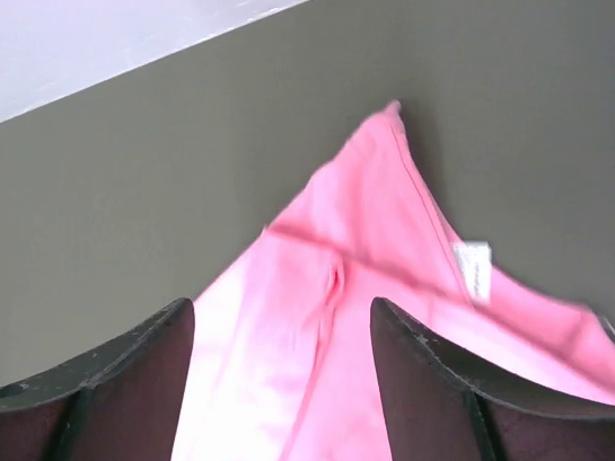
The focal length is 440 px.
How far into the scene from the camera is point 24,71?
30.7 cm

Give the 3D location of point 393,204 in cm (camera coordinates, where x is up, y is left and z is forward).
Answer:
(1.4, -4.6, 23.9)

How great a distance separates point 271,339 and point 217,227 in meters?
0.08

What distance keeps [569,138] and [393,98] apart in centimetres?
8.9

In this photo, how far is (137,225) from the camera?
0.32 m

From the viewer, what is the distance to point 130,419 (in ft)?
0.28

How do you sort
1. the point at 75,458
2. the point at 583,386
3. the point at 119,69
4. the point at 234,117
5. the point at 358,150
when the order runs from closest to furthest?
the point at 75,458 → the point at 583,386 → the point at 358,150 → the point at 234,117 → the point at 119,69

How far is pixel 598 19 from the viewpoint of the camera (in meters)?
0.21

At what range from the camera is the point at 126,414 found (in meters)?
0.08

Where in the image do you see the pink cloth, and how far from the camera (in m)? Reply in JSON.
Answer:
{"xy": [361, 276], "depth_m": 0.245}

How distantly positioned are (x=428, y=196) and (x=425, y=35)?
87 millimetres

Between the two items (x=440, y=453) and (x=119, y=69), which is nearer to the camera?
(x=440, y=453)

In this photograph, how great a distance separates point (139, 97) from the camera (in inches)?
12.60

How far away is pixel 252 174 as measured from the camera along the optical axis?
0.928 ft

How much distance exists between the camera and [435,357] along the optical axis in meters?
0.09

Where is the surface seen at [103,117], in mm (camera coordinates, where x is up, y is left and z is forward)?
(86, 156, 334)

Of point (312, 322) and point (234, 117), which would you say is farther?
point (234, 117)

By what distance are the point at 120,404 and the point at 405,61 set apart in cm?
22.5
